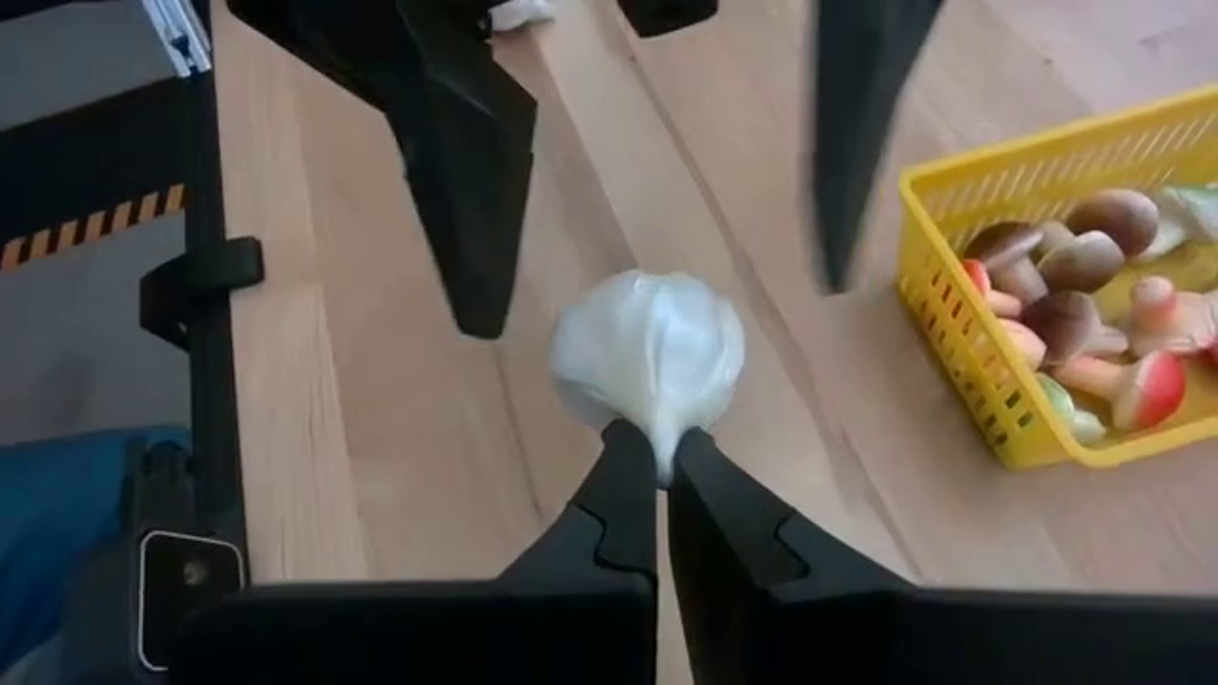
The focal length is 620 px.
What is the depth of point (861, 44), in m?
0.091
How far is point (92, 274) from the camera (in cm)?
133.9
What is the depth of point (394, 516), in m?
0.237
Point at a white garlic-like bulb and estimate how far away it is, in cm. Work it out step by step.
Position in the image: (649, 352)
Edge pixels: (579, 301), (722, 412)
Size in pixels = √((722 − 579)² + (412 − 301)²) = 181 px
Actual size ≈ 3.4 cm
Depth = focal length × actual size / size in pixels = 620 × 3.4 / 181 = 11.6 cm
